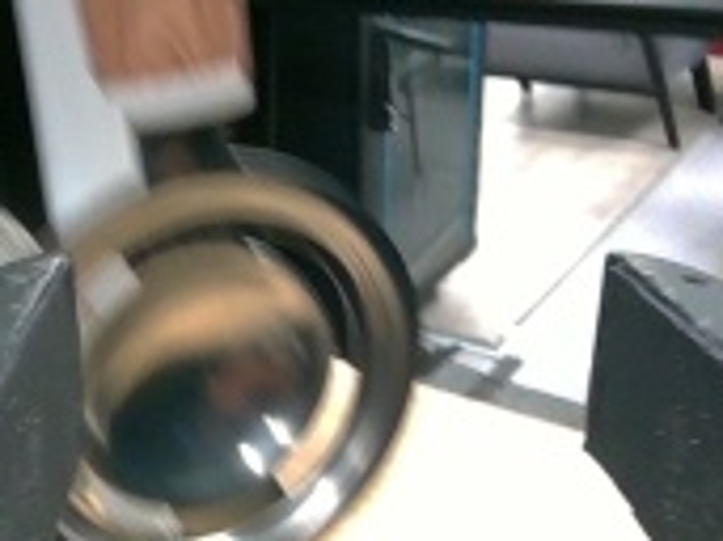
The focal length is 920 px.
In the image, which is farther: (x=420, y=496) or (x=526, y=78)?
(x=526, y=78)

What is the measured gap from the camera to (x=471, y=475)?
1.719 ft

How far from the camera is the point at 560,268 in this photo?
93.68 inches

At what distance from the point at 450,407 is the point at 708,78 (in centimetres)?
327.5

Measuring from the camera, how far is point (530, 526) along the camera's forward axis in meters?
0.485

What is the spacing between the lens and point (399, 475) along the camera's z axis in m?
0.523

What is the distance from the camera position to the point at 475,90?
7.548 ft

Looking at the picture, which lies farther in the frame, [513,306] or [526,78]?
[526,78]

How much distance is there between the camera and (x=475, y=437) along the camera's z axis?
55.8 centimetres

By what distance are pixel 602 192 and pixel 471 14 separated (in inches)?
71.32

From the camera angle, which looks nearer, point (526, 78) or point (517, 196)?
point (517, 196)

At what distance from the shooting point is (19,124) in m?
1.457

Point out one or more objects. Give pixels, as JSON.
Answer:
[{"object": "shiny round bowl", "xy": [226, 390]}]

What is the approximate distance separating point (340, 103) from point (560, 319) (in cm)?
84.1

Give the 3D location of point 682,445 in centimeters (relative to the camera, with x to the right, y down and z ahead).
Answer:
(3.0, 1.7, 8.8)

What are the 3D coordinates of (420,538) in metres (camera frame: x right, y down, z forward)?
(0.030, 0.139, 0.474)

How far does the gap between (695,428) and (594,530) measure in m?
0.425

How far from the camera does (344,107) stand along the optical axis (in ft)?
5.212
